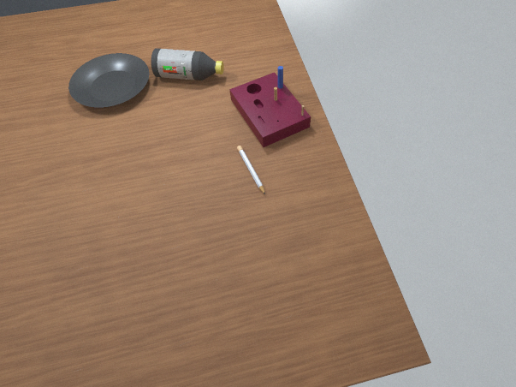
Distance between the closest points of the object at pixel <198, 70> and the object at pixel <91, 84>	0.01 m
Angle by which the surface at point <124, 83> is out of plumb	90 degrees
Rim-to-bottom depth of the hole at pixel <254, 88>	0.02 m
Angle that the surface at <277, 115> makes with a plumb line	90 degrees
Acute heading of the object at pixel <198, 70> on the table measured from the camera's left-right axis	9 degrees
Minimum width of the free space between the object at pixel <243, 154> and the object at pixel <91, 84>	0.28 m
